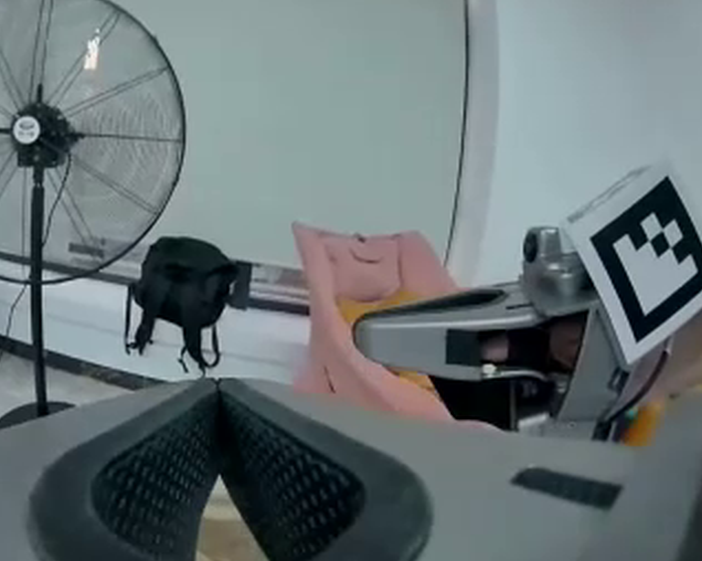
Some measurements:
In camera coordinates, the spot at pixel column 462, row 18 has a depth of 135 cm.
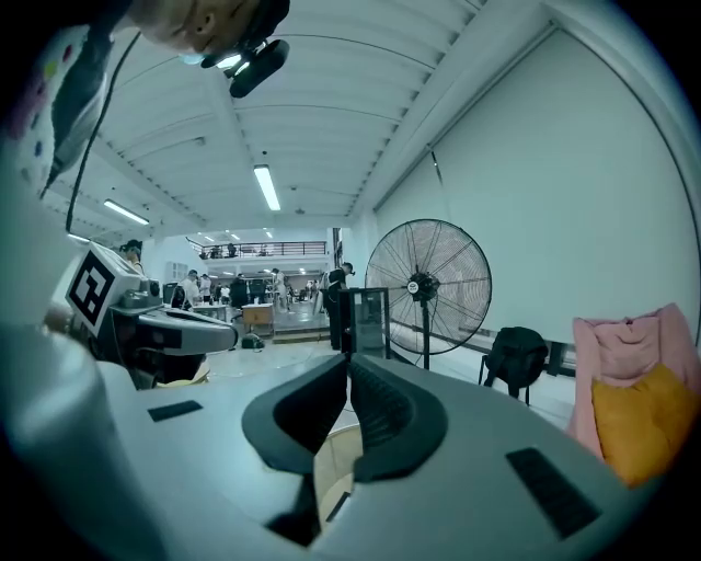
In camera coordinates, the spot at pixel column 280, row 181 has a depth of 252 cm.
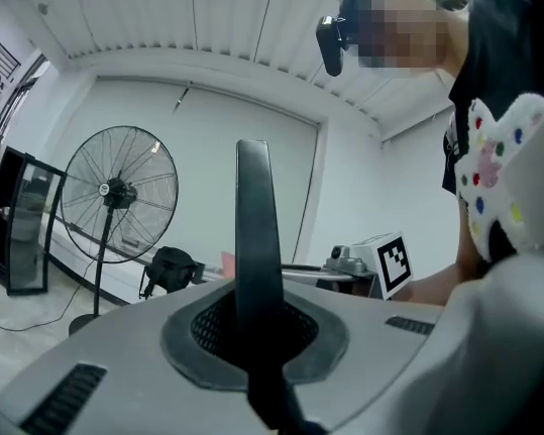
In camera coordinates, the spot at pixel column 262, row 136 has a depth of 158 cm.
